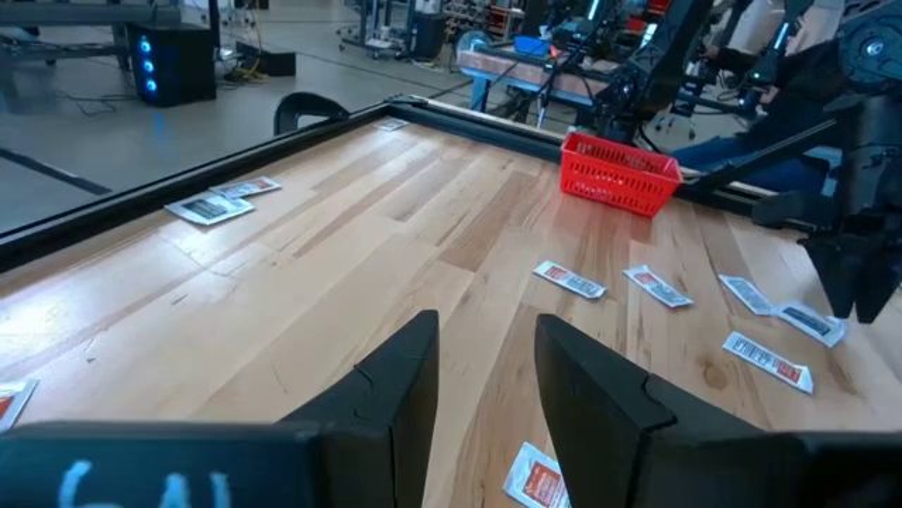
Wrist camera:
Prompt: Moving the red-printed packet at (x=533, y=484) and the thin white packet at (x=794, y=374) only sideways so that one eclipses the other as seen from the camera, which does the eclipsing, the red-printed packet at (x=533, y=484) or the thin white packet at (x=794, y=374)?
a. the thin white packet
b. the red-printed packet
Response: b. the red-printed packet

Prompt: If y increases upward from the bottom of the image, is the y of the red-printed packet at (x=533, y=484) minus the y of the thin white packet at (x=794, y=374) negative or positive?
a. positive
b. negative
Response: b. negative

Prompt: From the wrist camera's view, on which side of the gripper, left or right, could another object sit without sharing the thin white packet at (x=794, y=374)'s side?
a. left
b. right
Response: a. left

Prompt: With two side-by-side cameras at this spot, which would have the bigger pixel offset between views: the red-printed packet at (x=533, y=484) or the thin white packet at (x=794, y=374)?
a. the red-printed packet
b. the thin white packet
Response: a. the red-printed packet

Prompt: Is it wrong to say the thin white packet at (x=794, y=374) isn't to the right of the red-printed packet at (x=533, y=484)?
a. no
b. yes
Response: b. yes

